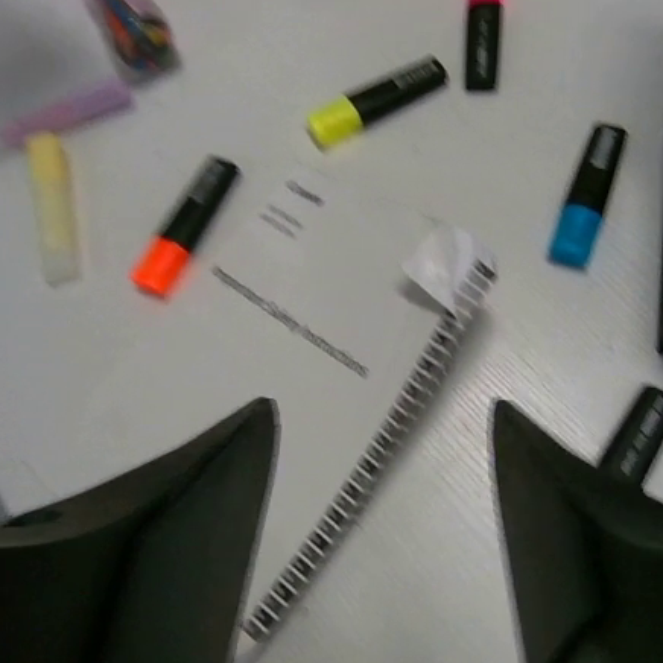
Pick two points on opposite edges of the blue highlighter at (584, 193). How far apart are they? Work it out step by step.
Actual span ≈ 2.5 cm
Opposite edges: (570, 189), (608, 201)
Apparent span = √((608 - 570)² + (201 - 189)²) = 40 px
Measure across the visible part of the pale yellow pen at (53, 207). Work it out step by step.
Actual span ≈ 2.4 cm
Opposite edges: (35, 210), (71, 205)
Apparent span = √((71 - 35)² + (210 - 205)²) = 36 px
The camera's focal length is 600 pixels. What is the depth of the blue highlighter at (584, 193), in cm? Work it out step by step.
Depth = focal length × actual span / apparent span = 600 × 2.5 / 40 = 37.5 cm
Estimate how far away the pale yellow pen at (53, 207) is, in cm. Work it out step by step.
Depth = focal length × actual span / apparent span = 600 × 2.4 / 36 = 40.0 cm
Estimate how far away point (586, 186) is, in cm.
37.6
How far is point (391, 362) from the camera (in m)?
0.329
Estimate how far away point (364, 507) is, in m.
0.327
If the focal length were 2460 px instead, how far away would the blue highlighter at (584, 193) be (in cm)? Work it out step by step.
Depth = focal length × actual span / apparent span = 2460 × 2.5 / 40 = 153.8 cm
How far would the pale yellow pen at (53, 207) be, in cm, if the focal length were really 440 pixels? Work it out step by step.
Depth = focal length × actual span / apparent span = 440 × 2.4 / 36 = 29.3 cm
